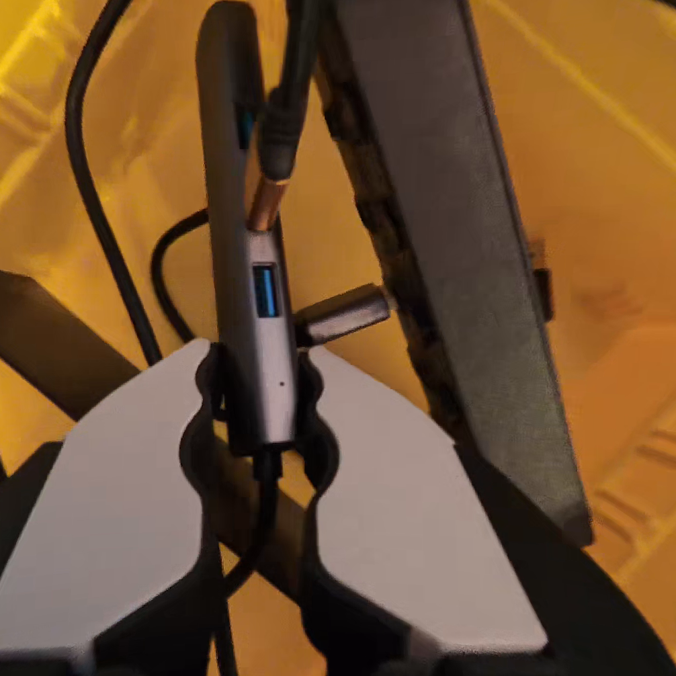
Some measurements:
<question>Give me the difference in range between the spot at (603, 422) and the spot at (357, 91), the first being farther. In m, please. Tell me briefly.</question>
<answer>Around 0.091 m, I think.</answer>
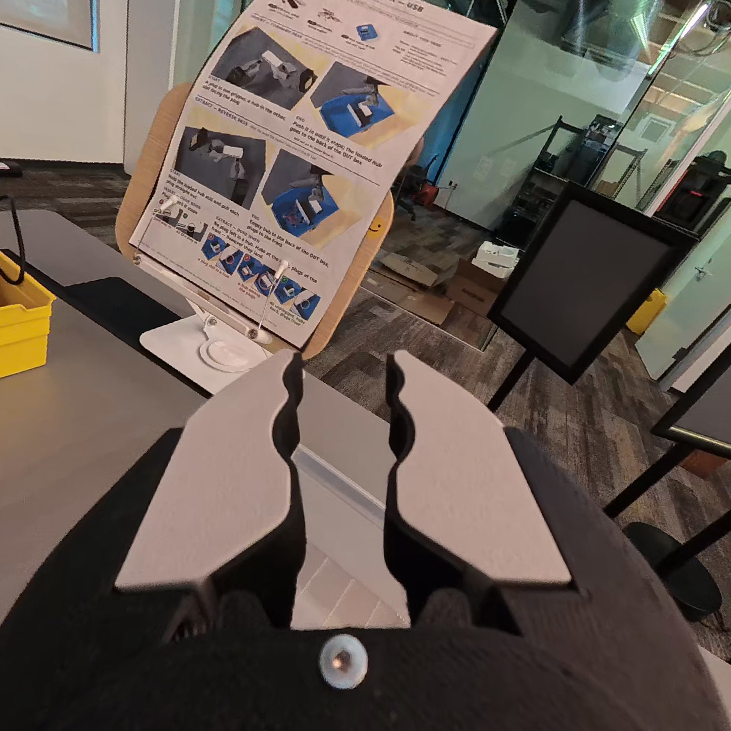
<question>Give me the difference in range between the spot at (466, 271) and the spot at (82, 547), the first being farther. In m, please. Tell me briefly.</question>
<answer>Around 3.385 m, I think.</answer>
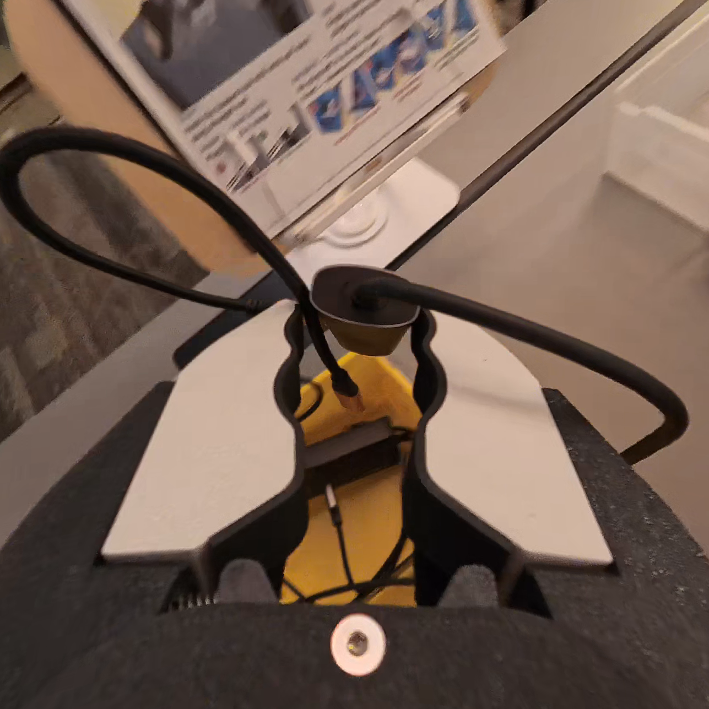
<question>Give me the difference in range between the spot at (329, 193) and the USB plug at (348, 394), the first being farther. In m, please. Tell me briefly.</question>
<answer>Around 0.193 m, I think.</answer>
